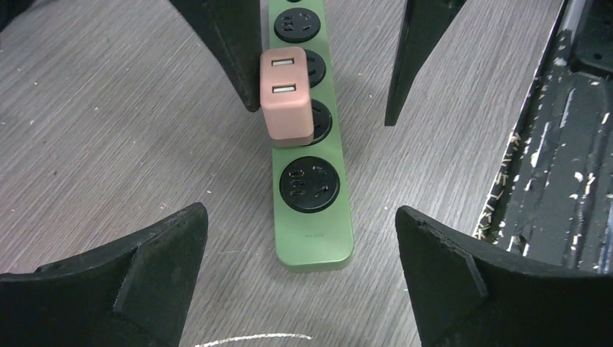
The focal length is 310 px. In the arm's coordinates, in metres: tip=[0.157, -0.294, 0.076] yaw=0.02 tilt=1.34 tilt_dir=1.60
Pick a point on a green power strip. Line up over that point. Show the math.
Green power strip: at (314, 231)
Going straight down, the gripper lands at: (306, 233)
Gap right in the image ~ 0.004 m
Gap up in the image ~ 0.001 m
Image right, in the arm's axes = (cos(yaw), sin(yaw)) = (cos(0.02), sin(0.02)) = (1.000, 0.020)
Image up, in the arm's axes = (-sin(yaw), cos(yaw)) = (-0.020, 1.000)
Move = gap right * image right + gap up * image up = 0.004 * (1.000, 0.020) + 0.001 * (-0.020, 1.000) = (0.004, 0.001) m
Target = tip + move = (0.157, -0.294) + (0.004, 0.001) = (0.161, -0.293) m
Distance to move = sqrt(0.004**2 + 0.001**2) = 0.004 m
Lined up to begin with (within 0.02 m)? 0.004 < 0.02, so yes
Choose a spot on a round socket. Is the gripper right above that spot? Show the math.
Round socket: at (309, 184)
Going straight down, the gripper lands at: (306, 233)
Gap right in the image ~ 0.003 m
Gap up in the image ~ 0.028 m
Image right, in the arm's axes = (cos(yaw), sin(yaw)) = (cos(0.02), sin(0.02)) = (1.000, 0.020)
Image up, in the arm's axes = (-sin(yaw), cos(yaw)) = (-0.020, 1.000)
Move = gap right * image right + gap up * image up = 0.003 * (1.000, 0.020) + 0.028 * (-0.020, 1.000) = (0.002, 0.028) m
Target = tip + move = (0.157, -0.294) + (0.002, 0.028) = (0.159, -0.266) m
Distance to move = sqrt(0.002**2 + 0.028**2) = 0.028 m
Lined up (within 0.02 m)? 0.028 >= 0.02, so no
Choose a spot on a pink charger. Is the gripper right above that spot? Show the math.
Pink charger: at (284, 70)
Going straight down, the gripper lands at: (306, 233)
Gap right in the image ~ -0.008 m
Gap up in the image ~ 0.073 m
Image right, in the arm's axes = (cos(yaw), sin(yaw)) = (cos(0.02), sin(0.02)) = (1.000, 0.020)
Image up, in the arm's axes = (-sin(yaw), cos(yaw)) = (-0.020, 1.000)
Move = gap right * image right + gap up * image up = -0.008 * (1.000, 0.020) + 0.073 * (-0.020, 1.000) = (-0.009, 0.073) m
Target = tip + move = (0.157, -0.294) + (-0.009, 0.073) = (0.148, -0.221) m
Distance to move = sqrt((-0.009)**2 + 0.073**2) = 0.074 m
Lined up (within 0.02 m)? 0.074 >= 0.02, so no
